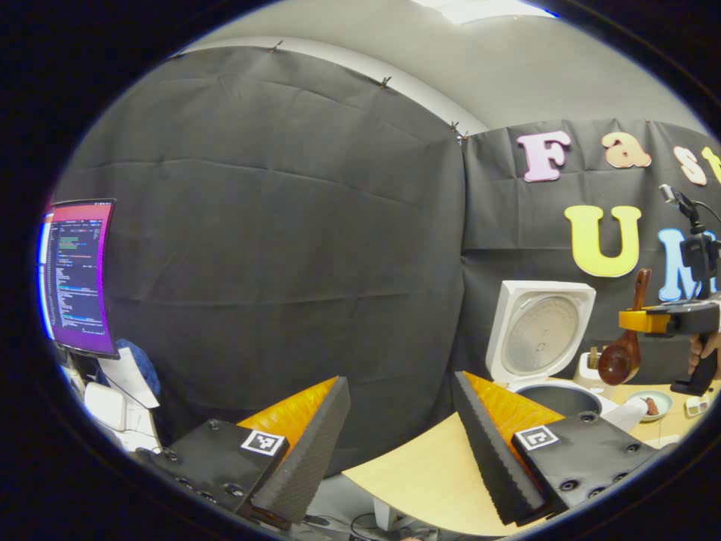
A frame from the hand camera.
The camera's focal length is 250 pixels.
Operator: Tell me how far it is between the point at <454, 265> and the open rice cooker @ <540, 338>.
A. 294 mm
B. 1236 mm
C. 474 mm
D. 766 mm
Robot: D
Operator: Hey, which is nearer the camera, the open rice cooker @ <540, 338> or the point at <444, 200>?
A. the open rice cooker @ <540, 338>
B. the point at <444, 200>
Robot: A
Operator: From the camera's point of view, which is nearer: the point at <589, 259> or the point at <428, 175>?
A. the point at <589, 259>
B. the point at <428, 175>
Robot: A
